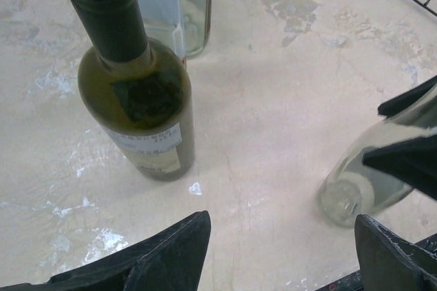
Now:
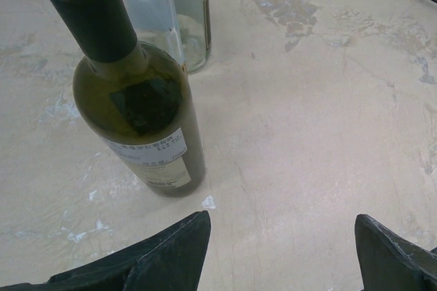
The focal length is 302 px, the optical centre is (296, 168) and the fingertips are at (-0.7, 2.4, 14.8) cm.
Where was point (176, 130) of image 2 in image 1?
[175, 124]
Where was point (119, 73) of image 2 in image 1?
[127, 72]
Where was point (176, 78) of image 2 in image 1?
[179, 75]
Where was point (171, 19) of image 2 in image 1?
[177, 16]
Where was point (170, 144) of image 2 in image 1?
[167, 136]
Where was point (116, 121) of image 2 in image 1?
[118, 113]
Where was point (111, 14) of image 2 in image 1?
[128, 22]
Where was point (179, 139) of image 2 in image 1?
[176, 132]
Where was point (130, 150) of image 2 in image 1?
[129, 139]
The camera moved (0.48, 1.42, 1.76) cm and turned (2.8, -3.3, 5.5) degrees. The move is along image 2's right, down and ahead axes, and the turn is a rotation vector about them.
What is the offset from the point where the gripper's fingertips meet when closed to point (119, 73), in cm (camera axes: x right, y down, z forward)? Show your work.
In image 1: (127, 72)
Lens distortion: small
With the camera's turn undone = (127, 72) rotated by (-2.8, 3.3, -5.5) degrees = (144, 106)
Parallax in y = 106 − 73 = 33 px
Pixels from centre = 106 − 168 = -62 px
Depth = (focal length × move down − pixels from centre × move ahead) / parallax = (302 × 1.42 − (-62) × 1.76) / 33 = (428.84 − (-109.12)) / 33 = 537.96 / 33 = 16.3 cm
Right of the camera ≈ -9.7 cm
Down from the camera ≈ -5.2 cm
Offset = (right, down, depth) − fingertips = (-9.7, -5.2, 16.3) − (-0.7, 2.4, 14.8) = (-9.0, -7.6, 1.5) cm
Is that point where the fingertips would close? no
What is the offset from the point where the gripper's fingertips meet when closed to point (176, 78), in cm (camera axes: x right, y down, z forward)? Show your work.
In image 1: (179, 75)
Lens distortion: small
With the camera's turn undone = (179, 75) rotated by (-2.8, 3.3, -5.5) degrees = (193, 103)
Parallax in y = 103 − 78 = 25 px
Pixels from centre = 103 − 168 = -65 px
Depth = (focal length × move down − pixels from centre × move ahead) / parallax = (302 × 1.42 − (-65) × 1.76) / 25 = (428.84 − (-114.4)) / 25 = 543.24 / 25 = 21.7 cm
Right of the camera = (x − centre x) × depth / focal length = (176 − 296) × 21.7 / 302 = -8.6 cm
Down from the camera = (y − centre y) × depth / focal length = (78 − 168) × 21.7 / 302 = -6.5 cm
Offset = (right, down, depth) − fingertips = (-8.6, -6.5, 21.7) − (-0.7, 2.4, 14.8) = (-7.9, -8.9, 6.9) cm
Is that point where the fingertips would close? no
